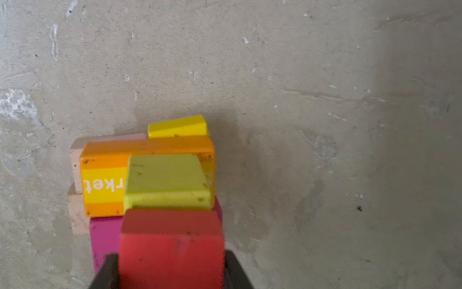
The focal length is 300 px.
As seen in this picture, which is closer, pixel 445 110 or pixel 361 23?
pixel 361 23

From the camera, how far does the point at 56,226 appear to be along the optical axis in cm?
17.2

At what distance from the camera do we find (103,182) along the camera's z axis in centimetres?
12.2

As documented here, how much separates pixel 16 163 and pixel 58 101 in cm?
4.3

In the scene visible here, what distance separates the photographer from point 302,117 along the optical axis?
186mm

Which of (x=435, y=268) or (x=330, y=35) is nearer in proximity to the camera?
(x=330, y=35)

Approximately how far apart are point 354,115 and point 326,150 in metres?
0.03

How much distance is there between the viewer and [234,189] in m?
0.19

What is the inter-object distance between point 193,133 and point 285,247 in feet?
0.37

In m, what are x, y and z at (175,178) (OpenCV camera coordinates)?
(-0.020, 0.011, 0.107)

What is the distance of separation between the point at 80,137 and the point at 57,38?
0.05 metres

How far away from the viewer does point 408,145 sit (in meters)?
0.21

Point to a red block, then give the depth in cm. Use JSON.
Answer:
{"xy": [170, 272], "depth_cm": 8.2}

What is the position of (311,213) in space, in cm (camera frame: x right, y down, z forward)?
(4.8, 3.9, 21.3)

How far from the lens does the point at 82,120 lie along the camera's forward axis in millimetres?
152

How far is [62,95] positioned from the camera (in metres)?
0.14

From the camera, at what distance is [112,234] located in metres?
0.13

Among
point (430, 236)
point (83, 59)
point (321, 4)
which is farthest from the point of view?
point (430, 236)
